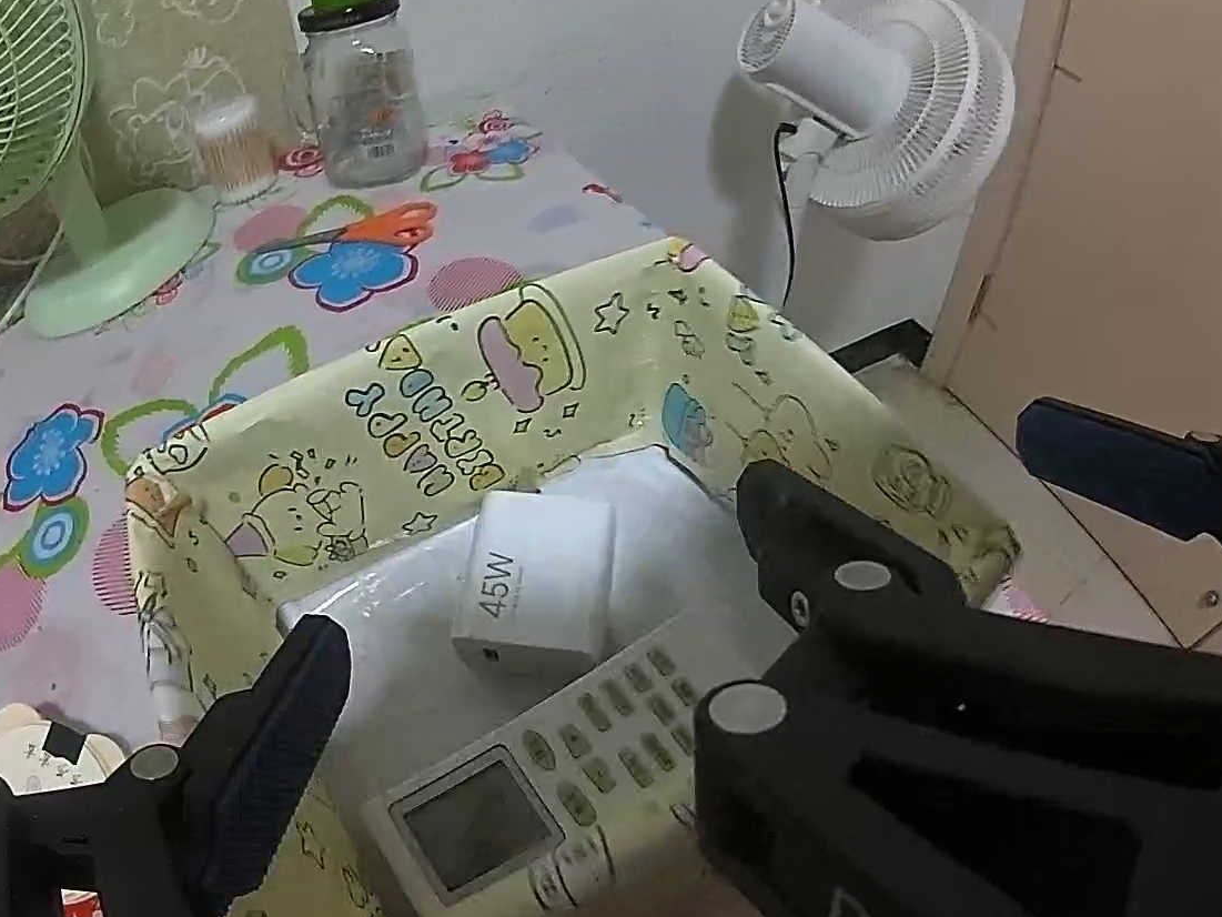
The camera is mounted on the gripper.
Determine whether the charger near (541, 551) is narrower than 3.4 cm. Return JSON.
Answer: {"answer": false}
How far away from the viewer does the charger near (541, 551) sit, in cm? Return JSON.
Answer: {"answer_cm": 22.0}
